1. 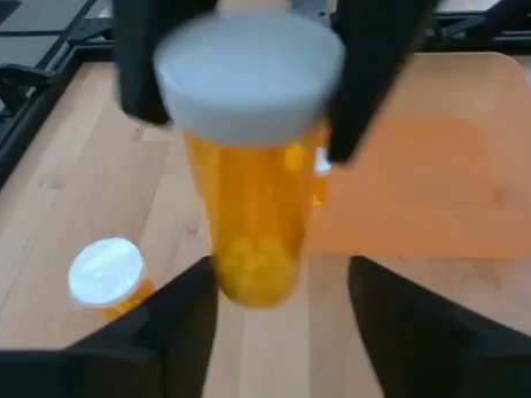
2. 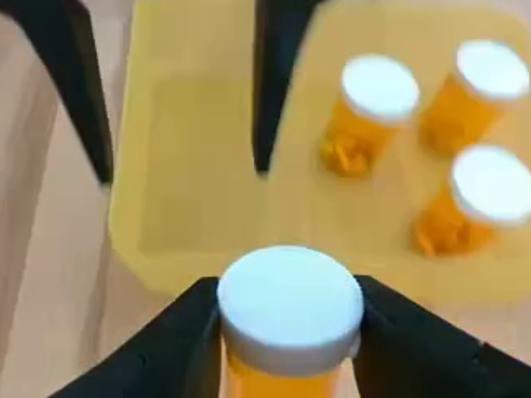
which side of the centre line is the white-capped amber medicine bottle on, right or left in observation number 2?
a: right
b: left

a: right

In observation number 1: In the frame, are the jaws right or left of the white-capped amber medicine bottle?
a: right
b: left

a: right

